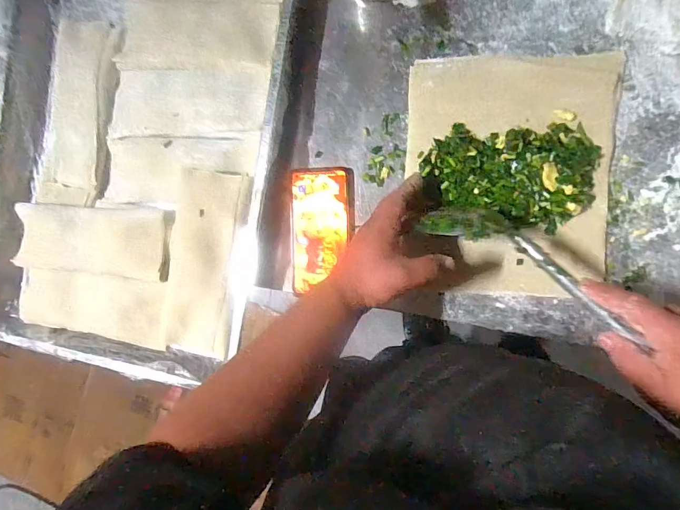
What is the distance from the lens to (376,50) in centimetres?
50.3

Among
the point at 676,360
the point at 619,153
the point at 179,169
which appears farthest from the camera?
the point at 179,169

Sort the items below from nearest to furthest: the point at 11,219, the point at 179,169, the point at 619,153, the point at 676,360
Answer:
the point at 676,360
the point at 619,153
the point at 179,169
the point at 11,219

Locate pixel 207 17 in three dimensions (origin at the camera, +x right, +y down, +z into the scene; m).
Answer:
(-0.166, -0.298, 0.515)

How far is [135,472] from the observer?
26.5cm

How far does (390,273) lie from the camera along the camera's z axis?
0.38m

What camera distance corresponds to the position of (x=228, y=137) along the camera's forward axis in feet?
1.71

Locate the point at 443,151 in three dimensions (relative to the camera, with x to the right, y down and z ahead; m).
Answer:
(0.118, -0.118, 0.471)

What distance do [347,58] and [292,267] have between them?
26.7 centimetres

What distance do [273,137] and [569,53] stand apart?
0.35 metres

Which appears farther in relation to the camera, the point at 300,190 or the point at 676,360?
the point at 300,190

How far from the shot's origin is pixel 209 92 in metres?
0.52

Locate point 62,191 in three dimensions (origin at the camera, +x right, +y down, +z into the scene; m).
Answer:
(-0.386, -0.088, 0.570)

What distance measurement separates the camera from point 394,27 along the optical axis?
49.8 centimetres

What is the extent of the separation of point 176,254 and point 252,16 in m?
0.31

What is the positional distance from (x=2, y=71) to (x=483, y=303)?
0.70m

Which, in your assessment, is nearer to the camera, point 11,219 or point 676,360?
point 676,360

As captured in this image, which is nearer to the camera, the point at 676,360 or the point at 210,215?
the point at 676,360

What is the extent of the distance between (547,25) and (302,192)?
340 millimetres

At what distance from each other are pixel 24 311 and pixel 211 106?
0.39m

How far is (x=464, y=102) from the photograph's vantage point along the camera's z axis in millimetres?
481

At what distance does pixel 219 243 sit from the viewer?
1.678 ft

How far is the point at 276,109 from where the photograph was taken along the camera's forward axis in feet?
1.59
